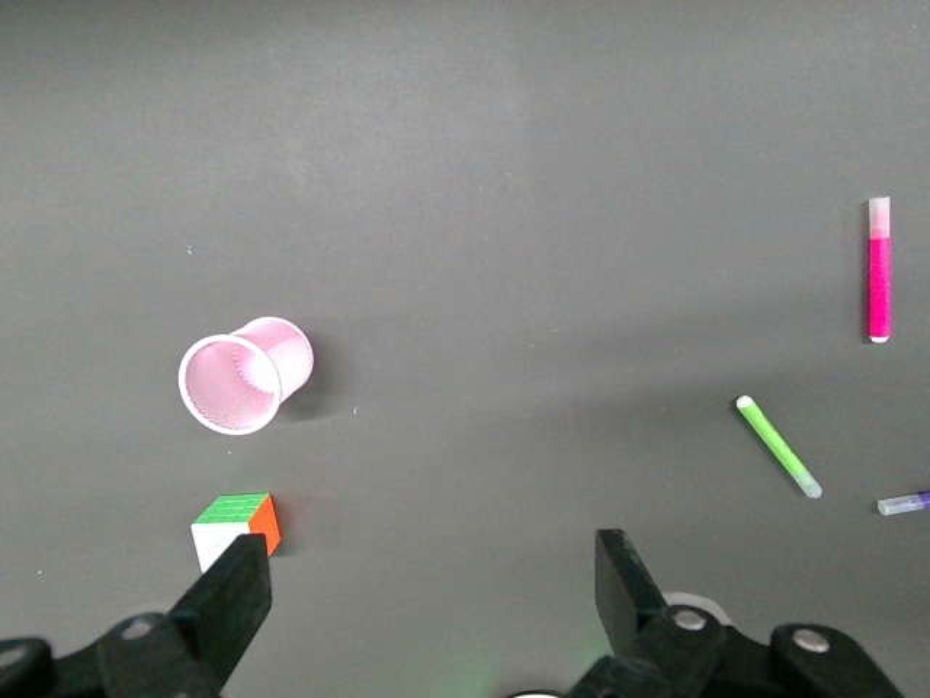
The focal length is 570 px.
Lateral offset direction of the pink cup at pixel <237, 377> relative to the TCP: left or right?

Compared with the jaws, the pink cup at pixel <237, 377> is off to the left.

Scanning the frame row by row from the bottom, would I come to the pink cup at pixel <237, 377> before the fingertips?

No.

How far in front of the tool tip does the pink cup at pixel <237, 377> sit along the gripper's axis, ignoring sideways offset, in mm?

The approach-axis offset between the TCP and the pink cup at pixel <237, 377> is 390 mm.

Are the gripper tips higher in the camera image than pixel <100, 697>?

Yes.

